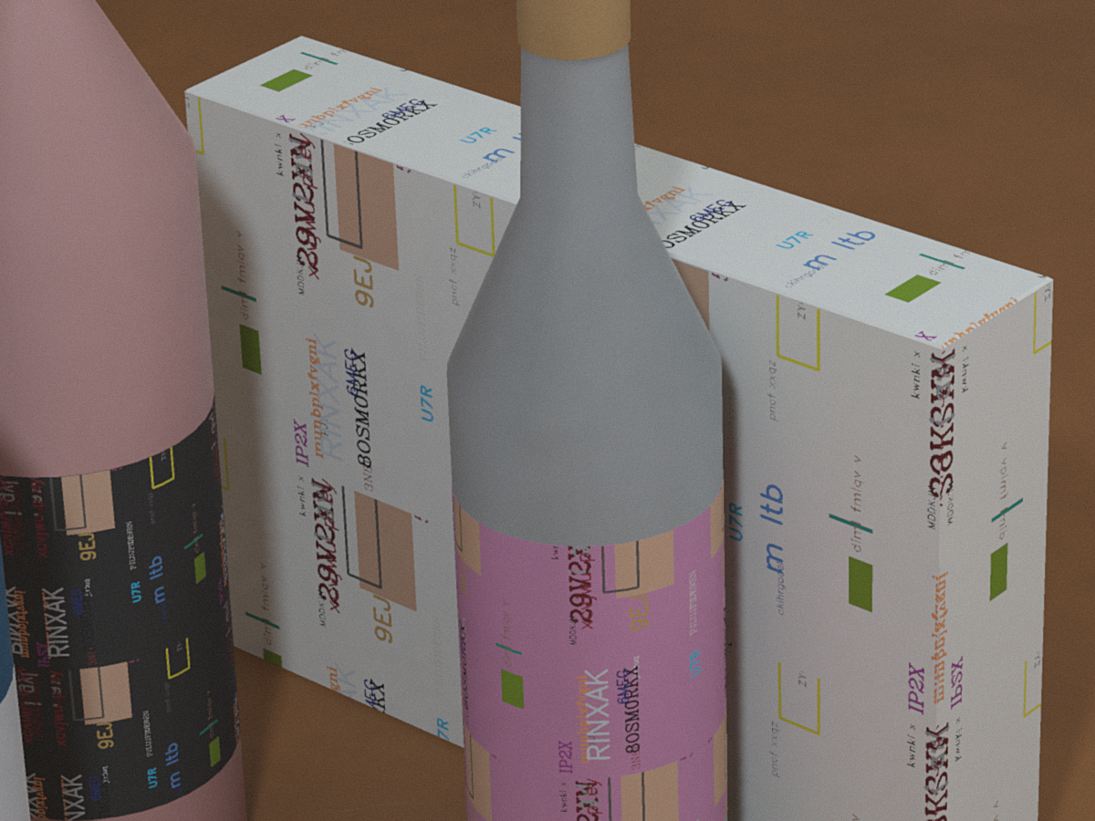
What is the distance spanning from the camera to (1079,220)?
1.67 metres

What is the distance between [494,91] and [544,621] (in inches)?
25.77

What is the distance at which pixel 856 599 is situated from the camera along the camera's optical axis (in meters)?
1.21

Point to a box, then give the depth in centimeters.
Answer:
[821, 438], 119.2 centimeters

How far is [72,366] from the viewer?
117.9 centimetres

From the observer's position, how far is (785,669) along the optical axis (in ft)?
4.06

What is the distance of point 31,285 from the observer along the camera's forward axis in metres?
1.17

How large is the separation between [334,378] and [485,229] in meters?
0.10

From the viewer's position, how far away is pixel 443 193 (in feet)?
4.12

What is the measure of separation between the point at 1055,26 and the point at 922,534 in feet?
2.30

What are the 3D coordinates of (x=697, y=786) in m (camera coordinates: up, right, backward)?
(-0.107, 0.043, -1.214)

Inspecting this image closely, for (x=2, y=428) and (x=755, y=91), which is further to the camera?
(x=755, y=91)

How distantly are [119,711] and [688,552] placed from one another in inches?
7.05

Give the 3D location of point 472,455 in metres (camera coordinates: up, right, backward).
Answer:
(-0.012, -0.021, -1.166)

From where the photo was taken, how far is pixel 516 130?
1.28 meters

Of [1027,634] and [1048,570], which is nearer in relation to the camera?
[1027,634]

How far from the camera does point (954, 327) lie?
1159mm

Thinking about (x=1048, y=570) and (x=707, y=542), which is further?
(x=1048, y=570)
